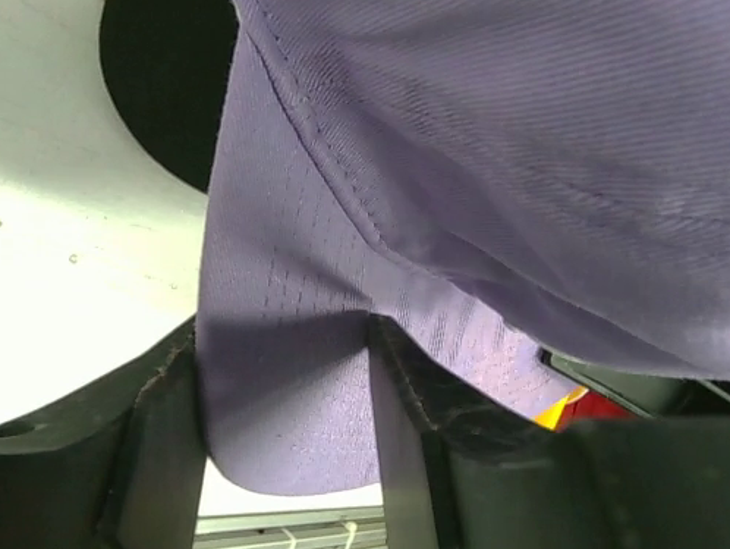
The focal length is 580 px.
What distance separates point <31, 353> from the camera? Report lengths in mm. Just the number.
245

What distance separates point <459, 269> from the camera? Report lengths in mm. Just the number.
144

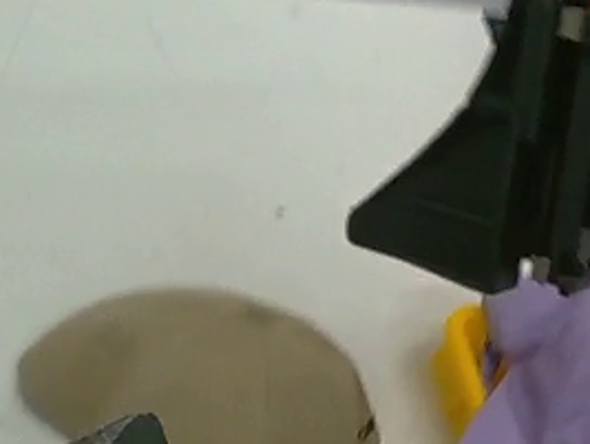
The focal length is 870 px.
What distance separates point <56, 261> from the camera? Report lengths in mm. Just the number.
602

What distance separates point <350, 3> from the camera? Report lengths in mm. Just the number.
825

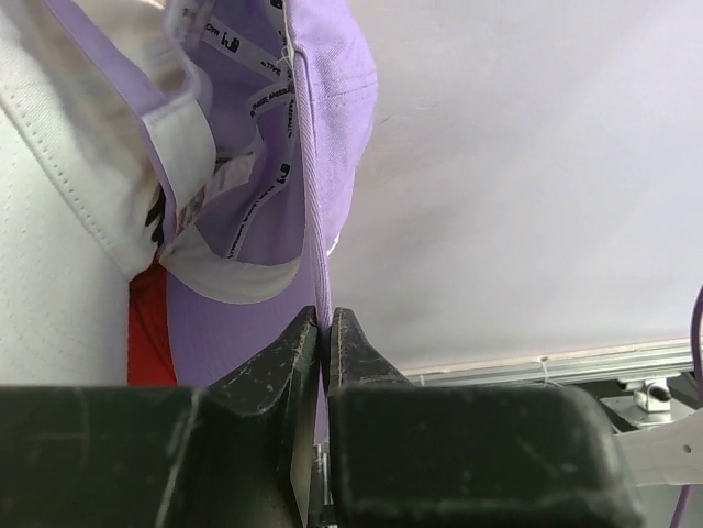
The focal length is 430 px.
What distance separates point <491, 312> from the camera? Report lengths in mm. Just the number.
681

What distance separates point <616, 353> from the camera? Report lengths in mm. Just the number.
726

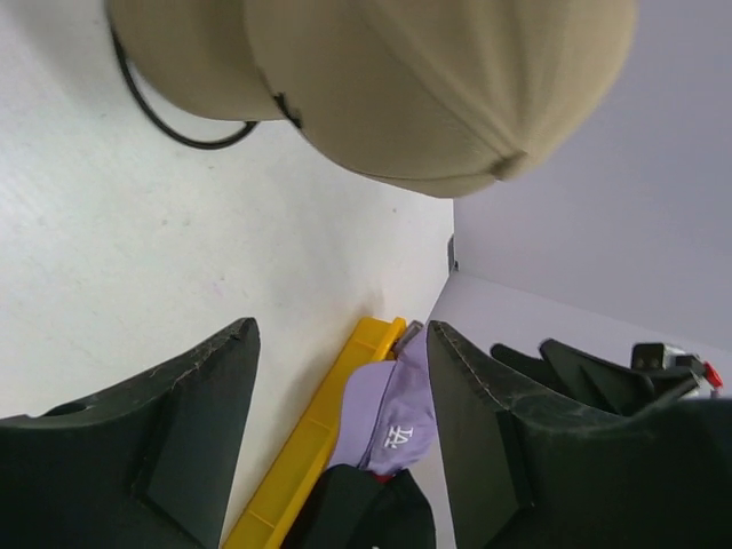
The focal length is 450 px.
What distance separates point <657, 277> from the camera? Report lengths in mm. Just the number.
833

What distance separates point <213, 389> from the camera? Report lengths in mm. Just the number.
105

